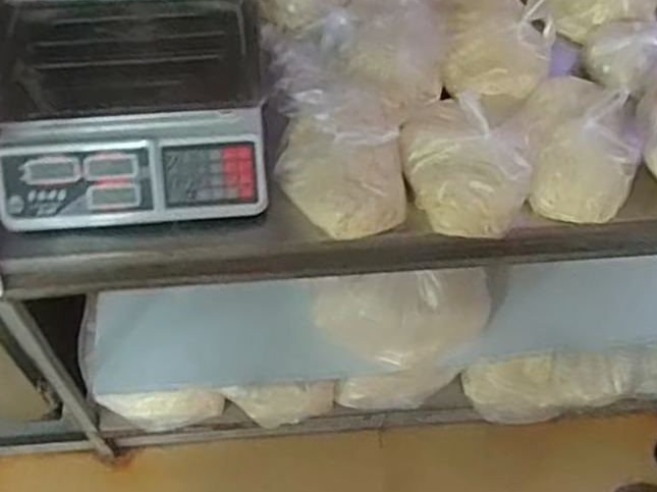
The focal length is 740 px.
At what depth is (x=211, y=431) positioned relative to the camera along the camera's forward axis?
1417mm

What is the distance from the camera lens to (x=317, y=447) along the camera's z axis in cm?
142.8

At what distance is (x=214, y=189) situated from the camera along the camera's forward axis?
3.019ft

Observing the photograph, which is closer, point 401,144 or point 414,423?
point 401,144

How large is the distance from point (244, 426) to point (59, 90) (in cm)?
74.2

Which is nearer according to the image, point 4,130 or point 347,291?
point 4,130

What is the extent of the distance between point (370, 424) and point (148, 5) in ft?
2.732

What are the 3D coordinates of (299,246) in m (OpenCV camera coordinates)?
(-0.038, 0.002, 0.970)

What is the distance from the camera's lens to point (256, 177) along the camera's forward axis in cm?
92.4

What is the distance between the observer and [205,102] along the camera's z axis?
94.0 centimetres

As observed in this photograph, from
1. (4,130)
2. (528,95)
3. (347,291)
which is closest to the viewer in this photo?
(4,130)

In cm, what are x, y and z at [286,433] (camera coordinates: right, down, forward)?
(-8.4, 37.8, 144.0)

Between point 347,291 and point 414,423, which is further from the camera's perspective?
point 414,423

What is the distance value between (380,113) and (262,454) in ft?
2.472

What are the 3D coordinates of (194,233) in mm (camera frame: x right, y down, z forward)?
(-172, -13, 937)

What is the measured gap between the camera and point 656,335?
128.0 cm

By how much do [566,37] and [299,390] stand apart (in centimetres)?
69.7

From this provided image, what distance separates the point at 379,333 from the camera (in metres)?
1.186

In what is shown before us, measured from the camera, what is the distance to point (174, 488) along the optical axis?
1.424 metres

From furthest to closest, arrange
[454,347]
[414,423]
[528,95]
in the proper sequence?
[414,423]
[454,347]
[528,95]

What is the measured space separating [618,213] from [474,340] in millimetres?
381

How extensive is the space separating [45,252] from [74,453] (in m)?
0.665

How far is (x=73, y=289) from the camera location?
945 mm
